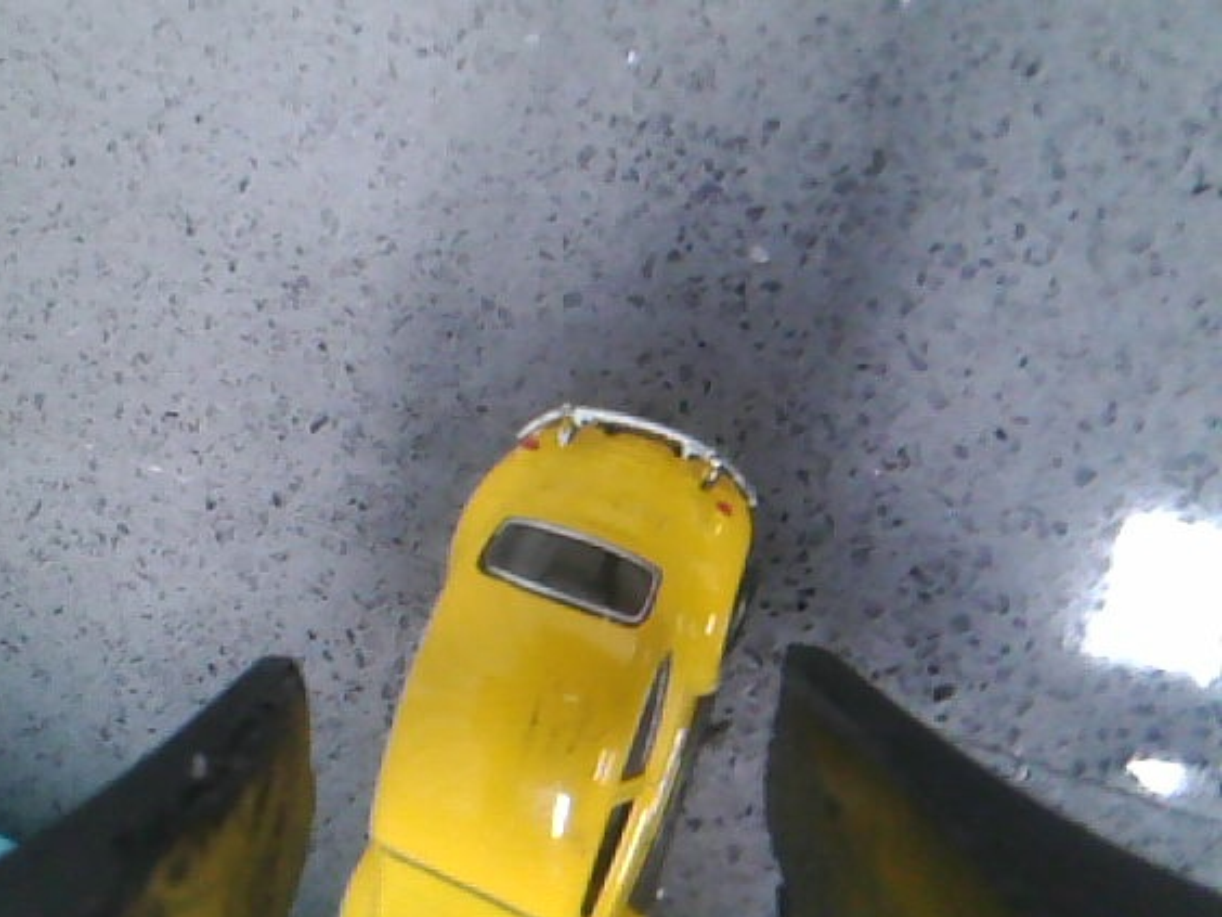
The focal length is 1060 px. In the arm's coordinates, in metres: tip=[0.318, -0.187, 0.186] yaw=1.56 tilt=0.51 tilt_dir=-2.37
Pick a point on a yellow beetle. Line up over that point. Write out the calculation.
Yellow beetle: at (588, 612)
Spot straight below the gripper: (591, 730)
Error right in the image ≈ -0.002 m
Error up in the image ≈ 0.015 m
Image right, in the arm's axes = (cos(yaw), sin(yaw)) = (cos(1.56), sin(1.56)) = (0.011, 1.000)
Image up, in the arm's axes = (-sin(yaw), cos(yaw)) = (-1.000, 0.011)
Move = error right × image right + error up × image up = -0.002 × (0.011, 1.000) + 0.015 × (-1.000, 0.011) = (-0.015, -0.002) m
Target = tip + move = (0.318, -0.187) + (-0.015, -0.002) = (0.303, -0.189) m
Length of the move = √((-0.015)² + (-0.002)²) = 0.015 m
Lined up already (within 0.02 m)? 0.015 < 0.02, so yes
